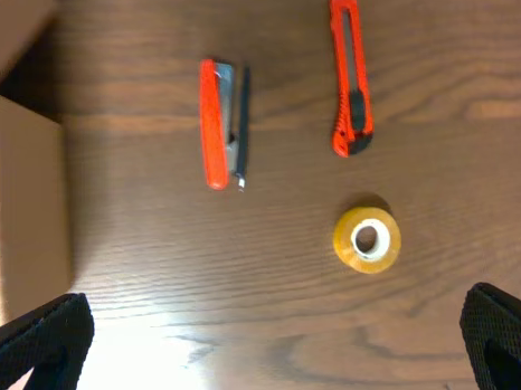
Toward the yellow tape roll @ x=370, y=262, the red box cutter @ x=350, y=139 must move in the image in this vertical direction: down.
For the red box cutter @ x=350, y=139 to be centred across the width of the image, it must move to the left.
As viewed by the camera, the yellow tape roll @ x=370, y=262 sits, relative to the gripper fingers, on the right.
